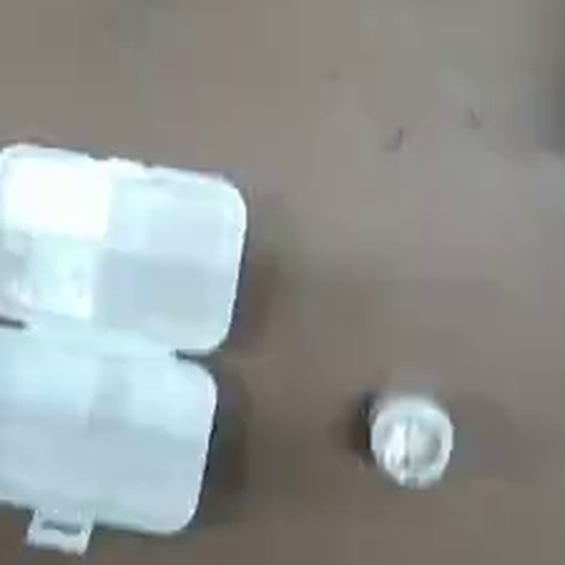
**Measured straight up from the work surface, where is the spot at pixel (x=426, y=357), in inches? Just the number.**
0.0

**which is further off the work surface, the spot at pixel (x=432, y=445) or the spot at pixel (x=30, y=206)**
spot at pixel (x=432, y=445)

